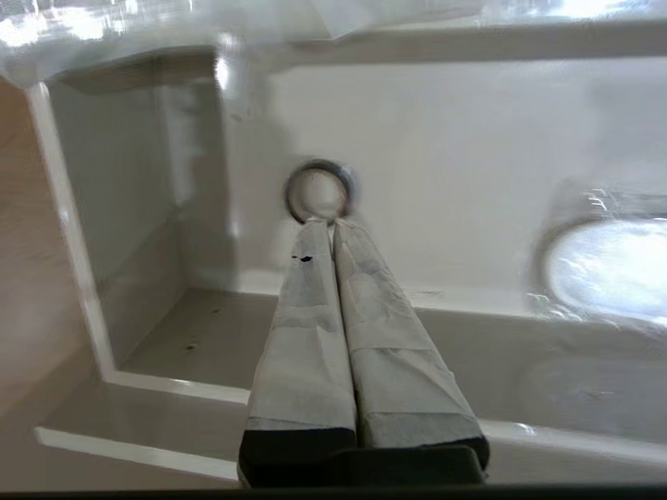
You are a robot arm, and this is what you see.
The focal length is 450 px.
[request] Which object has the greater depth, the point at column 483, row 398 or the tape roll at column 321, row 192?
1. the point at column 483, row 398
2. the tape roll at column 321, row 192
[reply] 2
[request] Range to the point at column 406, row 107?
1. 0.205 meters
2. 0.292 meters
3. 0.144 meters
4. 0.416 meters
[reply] 4
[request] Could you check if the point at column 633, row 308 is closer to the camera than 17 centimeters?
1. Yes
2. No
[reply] 2
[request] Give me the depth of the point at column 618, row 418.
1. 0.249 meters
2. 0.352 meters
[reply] 2
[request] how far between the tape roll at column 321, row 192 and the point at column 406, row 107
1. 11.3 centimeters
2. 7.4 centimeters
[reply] 1
